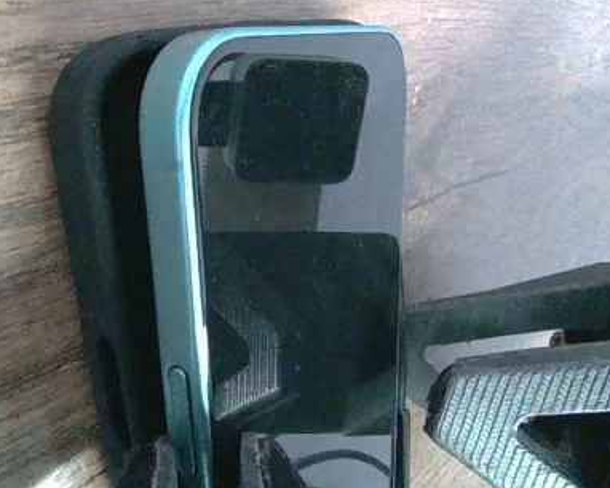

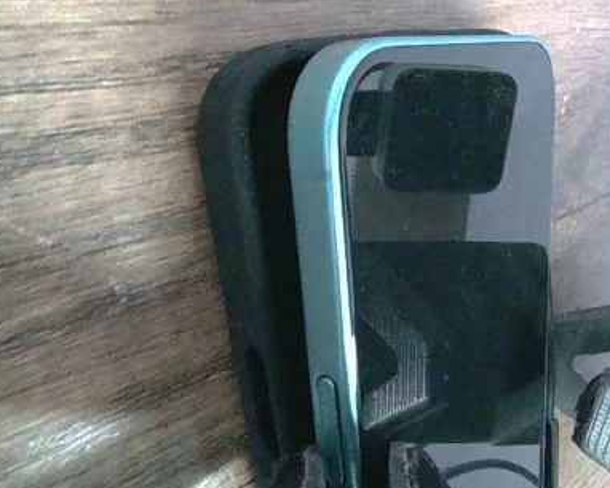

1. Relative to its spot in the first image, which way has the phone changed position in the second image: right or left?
right
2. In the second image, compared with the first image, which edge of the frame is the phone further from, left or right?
left
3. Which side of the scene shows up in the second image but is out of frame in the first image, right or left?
left
